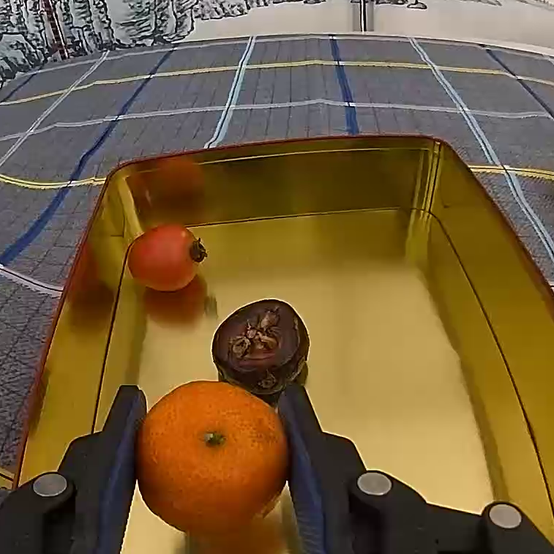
Operator: teleop here, will the red fruit seen at (x=165, y=257) fit between the pads at 0.02 m open? Return JSON.
Robot: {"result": false}
Operator: When you look at this photo, can you tell me which of the two, the red fruit seen at (x=165, y=257) or the dark brown fruit seen at (x=262, y=343), is positioned farther away from the camera that took it? Return JSON.
Robot: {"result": "red fruit"}
Operator: Need depth of the orange fruit seen at (x=209, y=452) from the camera. Use meters. Return JSON.
Robot: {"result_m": 0.093}
